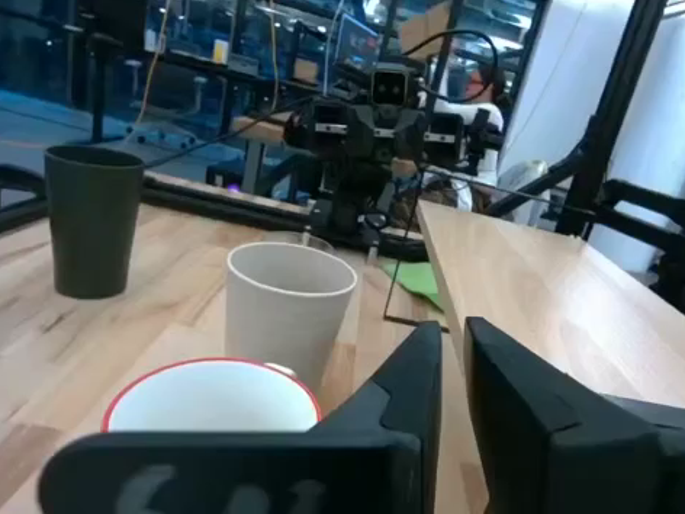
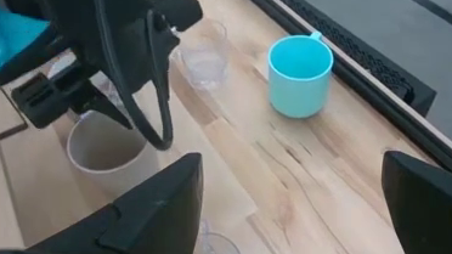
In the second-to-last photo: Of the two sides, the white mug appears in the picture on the left.
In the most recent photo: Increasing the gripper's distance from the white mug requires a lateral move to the right.
